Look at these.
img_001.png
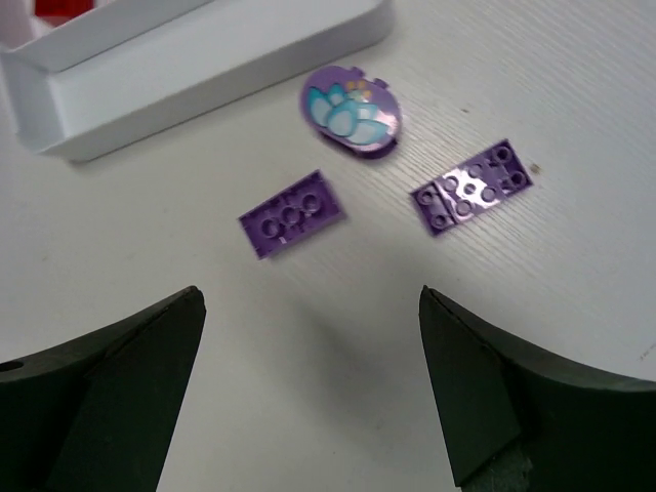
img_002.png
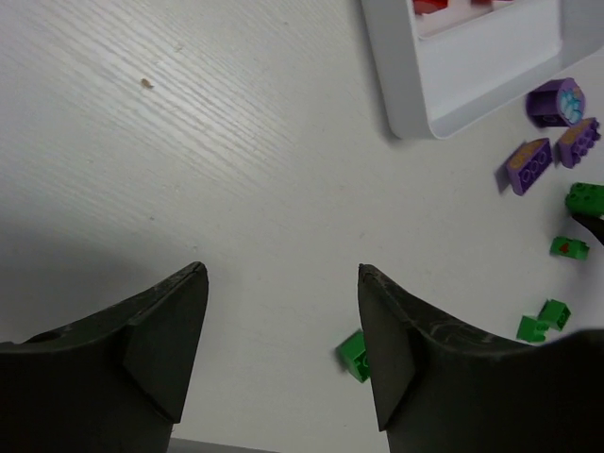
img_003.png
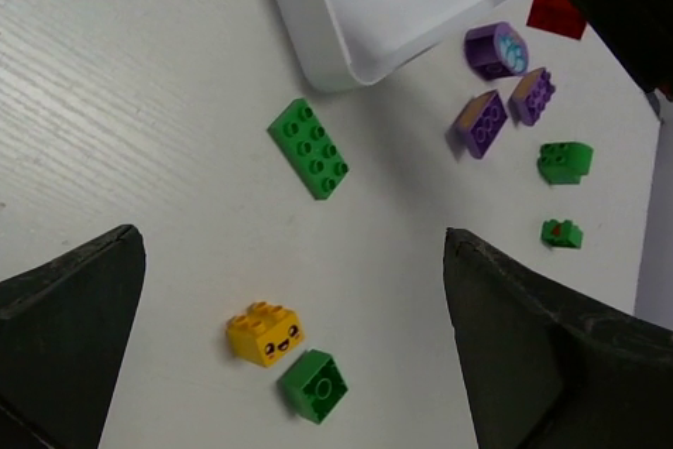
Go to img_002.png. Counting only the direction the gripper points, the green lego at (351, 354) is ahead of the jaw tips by 39mm.
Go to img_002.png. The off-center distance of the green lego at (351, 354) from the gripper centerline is 54mm to the right.
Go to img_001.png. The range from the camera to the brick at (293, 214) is 262mm.
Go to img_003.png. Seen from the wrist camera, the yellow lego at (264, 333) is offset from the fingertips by 21mm to the left.
